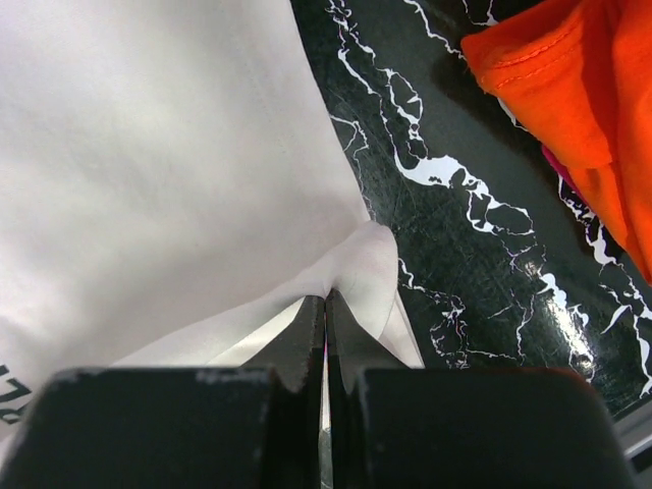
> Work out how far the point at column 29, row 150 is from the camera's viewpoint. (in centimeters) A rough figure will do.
15 cm
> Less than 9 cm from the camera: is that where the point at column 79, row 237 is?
no
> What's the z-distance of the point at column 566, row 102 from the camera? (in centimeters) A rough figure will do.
15 cm
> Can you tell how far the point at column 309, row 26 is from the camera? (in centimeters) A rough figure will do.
16 cm
